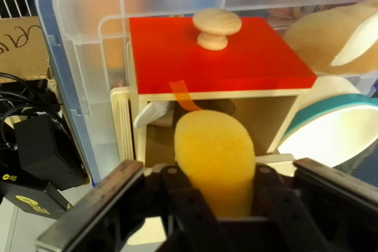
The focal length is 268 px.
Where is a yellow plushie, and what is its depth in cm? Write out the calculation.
Position in the image: (215, 153)
Edge pixels: (174, 151), (253, 146)
Size in pixels = √((253 - 174)² + (151 - 146)²) = 79 px
Real size ≈ 4.0 cm
Depth = focal length · real size / size in pixels = 268 · 4.0 / 79 = 13.6 cm
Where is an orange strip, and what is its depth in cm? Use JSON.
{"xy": [185, 96], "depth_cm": 16.6}
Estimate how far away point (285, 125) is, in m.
0.206
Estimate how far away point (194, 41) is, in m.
0.196
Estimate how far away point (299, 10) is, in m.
0.238
